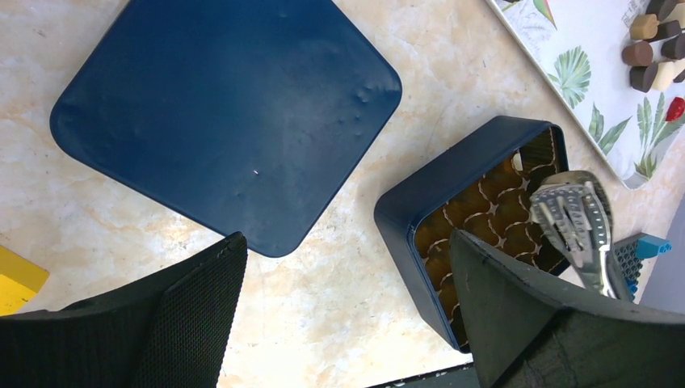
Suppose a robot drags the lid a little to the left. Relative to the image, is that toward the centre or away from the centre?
away from the centre
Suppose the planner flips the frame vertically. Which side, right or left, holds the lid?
left
